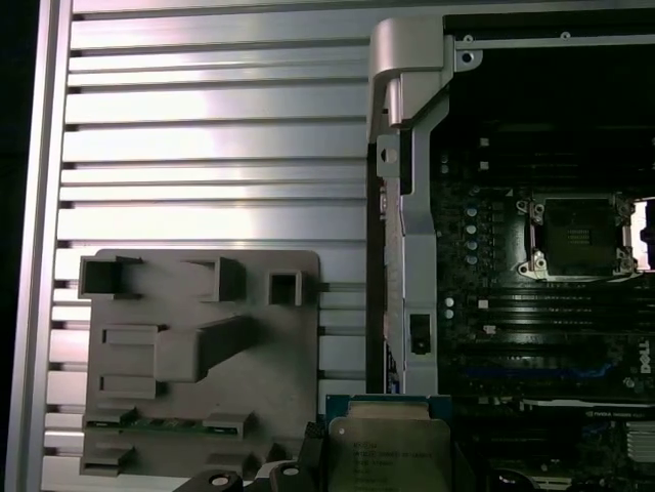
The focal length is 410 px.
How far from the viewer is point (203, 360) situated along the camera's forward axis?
24.1 cm

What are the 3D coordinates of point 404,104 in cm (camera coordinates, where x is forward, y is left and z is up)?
(21.8, -4.2, 8.0)

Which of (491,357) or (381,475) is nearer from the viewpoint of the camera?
(381,475)

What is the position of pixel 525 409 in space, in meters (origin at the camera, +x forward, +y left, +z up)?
(0.277, -0.137, -0.108)

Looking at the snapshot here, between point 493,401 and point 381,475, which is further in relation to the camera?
point 493,401

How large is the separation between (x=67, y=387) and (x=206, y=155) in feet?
0.843

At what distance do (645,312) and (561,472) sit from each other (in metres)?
0.148

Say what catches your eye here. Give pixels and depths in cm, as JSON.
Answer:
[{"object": "cpu", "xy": [389, 446], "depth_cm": 14.0}]

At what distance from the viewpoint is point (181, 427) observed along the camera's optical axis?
0.349 metres

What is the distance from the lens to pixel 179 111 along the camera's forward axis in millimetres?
394

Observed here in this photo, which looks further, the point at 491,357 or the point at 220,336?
the point at 491,357

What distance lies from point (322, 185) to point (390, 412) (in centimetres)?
25.5

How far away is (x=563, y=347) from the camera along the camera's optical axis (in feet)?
1.100

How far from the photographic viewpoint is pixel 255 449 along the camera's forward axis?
1.178 feet

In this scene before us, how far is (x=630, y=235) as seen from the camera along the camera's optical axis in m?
0.334

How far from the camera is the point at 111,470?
0.348 metres

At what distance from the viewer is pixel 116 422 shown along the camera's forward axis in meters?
0.349

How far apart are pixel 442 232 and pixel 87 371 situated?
347 mm
